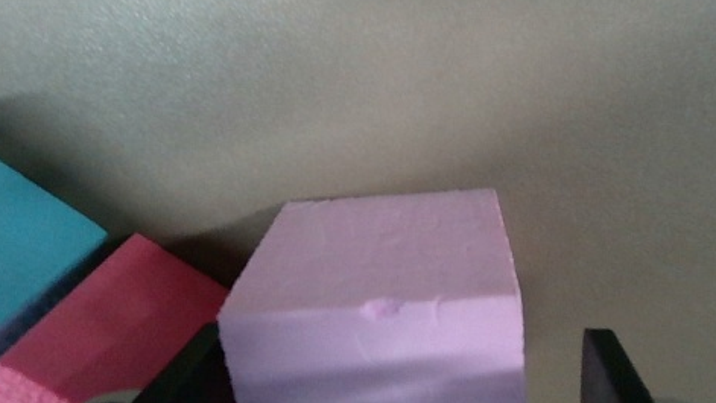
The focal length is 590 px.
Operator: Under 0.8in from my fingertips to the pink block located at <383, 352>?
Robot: No
